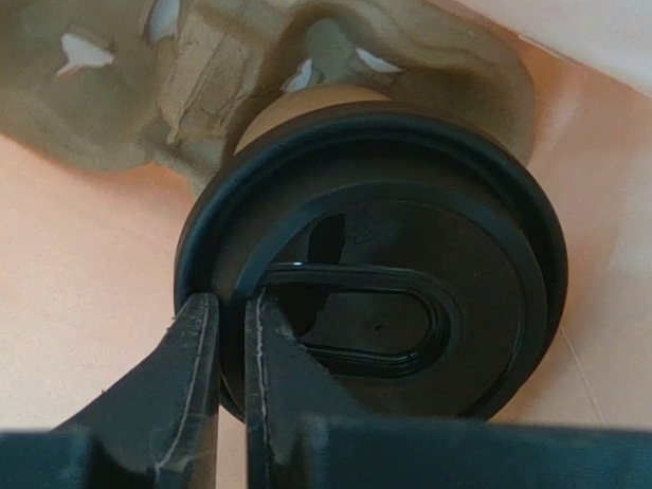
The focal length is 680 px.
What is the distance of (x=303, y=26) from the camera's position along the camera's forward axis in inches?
9.14

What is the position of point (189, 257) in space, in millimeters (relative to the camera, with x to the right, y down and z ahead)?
(-30, 3, 147)

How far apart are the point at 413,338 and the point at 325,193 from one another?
37 mm

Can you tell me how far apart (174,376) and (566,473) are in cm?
6.6

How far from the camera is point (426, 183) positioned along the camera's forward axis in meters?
0.134

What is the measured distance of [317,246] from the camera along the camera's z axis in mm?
139

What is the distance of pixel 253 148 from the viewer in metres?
0.142

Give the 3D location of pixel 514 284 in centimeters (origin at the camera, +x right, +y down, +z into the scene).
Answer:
(3.6, 0.8, 14.2)

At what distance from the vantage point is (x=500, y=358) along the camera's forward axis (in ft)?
0.486

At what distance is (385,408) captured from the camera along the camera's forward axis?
5.95 inches

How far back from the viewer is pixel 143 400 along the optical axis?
0.083m

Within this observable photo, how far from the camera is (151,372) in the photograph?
0.094 metres

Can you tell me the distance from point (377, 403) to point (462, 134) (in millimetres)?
59

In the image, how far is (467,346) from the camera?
147 millimetres

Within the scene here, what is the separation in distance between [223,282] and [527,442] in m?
0.109

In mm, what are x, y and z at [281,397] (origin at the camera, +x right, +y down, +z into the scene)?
(-6, 19, 87)

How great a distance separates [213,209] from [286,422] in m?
0.077
